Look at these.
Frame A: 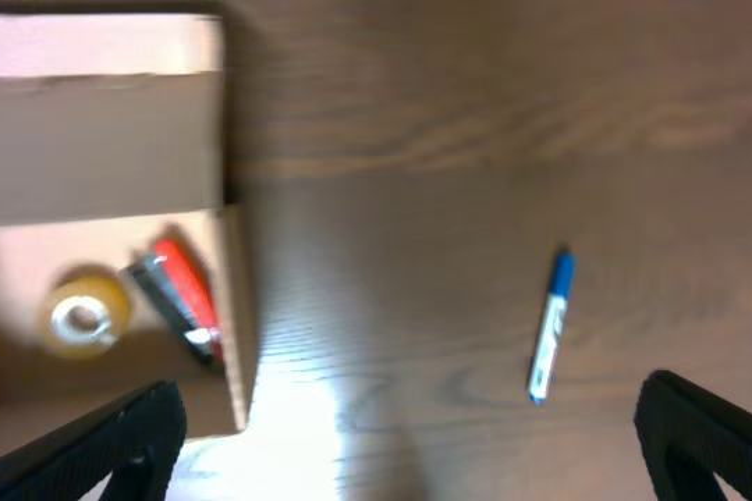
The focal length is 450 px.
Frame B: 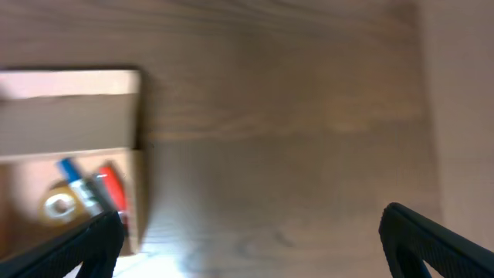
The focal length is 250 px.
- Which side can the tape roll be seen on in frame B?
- left
